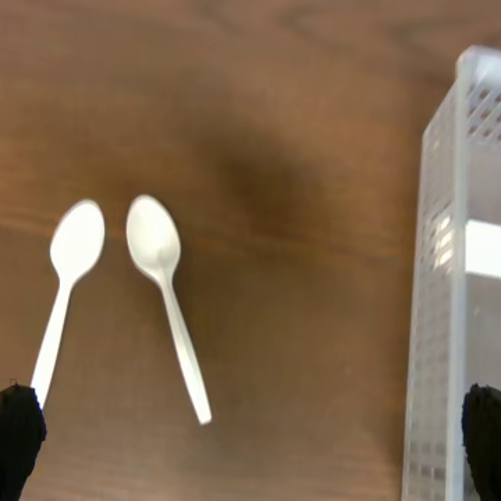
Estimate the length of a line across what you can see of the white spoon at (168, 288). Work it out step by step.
Actual size ≈ 17.4 cm
Edges: (138, 196), (211, 414)
Size in pixels = √((211 − 138)² + (414 − 196)²) = 230 px
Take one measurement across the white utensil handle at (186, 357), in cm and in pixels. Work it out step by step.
Actual size ≈ 10.6 cm
Edges: (164, 281), (206, 424)
Size in pixels = √((206 − 164)² + (424 − 281)²) = 149 px
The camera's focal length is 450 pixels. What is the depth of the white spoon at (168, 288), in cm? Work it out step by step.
Depth = focal length × actual size ÷ size in pixels = 450 × 17.4 ÷ 230 = 34.0 cm
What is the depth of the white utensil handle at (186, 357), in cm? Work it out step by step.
Depth = focal length × actual size ÷ size in pixels = 450 × 10.6 ÷ 149 = 32.0 cm
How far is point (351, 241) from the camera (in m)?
0.371
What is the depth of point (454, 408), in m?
0.247
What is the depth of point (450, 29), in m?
0.467
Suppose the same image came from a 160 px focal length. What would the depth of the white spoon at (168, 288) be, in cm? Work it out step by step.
Depth = focal length × actual size ÷ size in pixels = 160 × 17.4 ÷ 230 = 12.1 cm
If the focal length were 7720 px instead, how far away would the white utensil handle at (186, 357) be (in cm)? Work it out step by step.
Depth = focal length × actual size ÷ size in pixels = 7720 × 10.6 ÷ 149 = 549.2 cm
